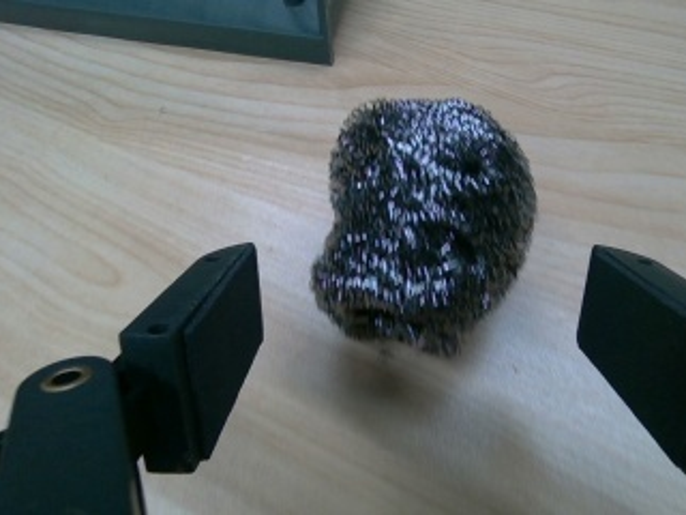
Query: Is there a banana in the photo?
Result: No, there isn't.
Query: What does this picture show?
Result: A dark, shiny metal scouring pad sits on a light wood-grain surface between two black gripper fingers, with part of a dark bluish-green object at the top edge.
Query: Depth reading at point (x=571, y=318) in cm?
Result: 13.5 cm from the camera.
Query: Depth to point (x=376, y=28), please. (Unit: cm)
Result: Its depth is about 21.9 cm.
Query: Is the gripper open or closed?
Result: The gripper is open, with its two fingers spread apart.
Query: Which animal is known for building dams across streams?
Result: The beaver
Query: Which sits further from the lens, the dark steel-wool scouring ball near (x=423, y=219) or point (x=131, y=33)?
Result: Point (x=131, y=33) is further away.
